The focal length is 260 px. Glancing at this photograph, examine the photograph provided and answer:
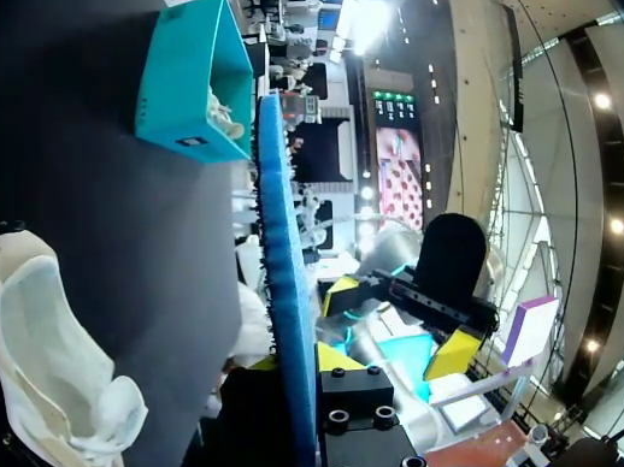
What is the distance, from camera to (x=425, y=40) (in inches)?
193.62

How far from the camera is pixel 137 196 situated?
359 millimetres

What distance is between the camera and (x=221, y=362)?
71.2 cm

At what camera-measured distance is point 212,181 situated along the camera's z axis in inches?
29.71

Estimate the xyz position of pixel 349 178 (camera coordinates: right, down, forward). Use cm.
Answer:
(102.5, -148.8, 675.8)

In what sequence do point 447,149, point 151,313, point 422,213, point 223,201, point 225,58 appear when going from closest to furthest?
1. point 151,313
2. point 225,58
3. point 223,201
4. point 447,149
5. point 422,213

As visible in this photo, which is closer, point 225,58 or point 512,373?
point 225,58

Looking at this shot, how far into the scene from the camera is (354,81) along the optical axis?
241.66 inches

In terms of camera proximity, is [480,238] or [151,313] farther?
[151,313]

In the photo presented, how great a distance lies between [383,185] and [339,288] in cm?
672.1

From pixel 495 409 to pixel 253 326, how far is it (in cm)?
316.8

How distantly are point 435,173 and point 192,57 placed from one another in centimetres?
677.3

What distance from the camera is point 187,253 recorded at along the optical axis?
1.851 feet

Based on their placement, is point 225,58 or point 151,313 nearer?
point 151,313

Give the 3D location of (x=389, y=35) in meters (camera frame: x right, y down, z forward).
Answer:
(2.241, -5.785, 5.490)

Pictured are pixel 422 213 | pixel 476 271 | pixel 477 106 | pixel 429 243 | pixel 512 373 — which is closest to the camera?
pixel 476 271

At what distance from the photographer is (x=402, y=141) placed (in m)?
6.345

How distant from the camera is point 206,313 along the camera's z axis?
2.146ft

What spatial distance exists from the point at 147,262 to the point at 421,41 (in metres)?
7.884

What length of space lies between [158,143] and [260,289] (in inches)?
53.95

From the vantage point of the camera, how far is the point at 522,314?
59.79 inches

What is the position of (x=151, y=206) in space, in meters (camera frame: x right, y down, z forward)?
(-0.297, -0.053, 0.404)

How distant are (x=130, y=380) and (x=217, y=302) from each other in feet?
2.172
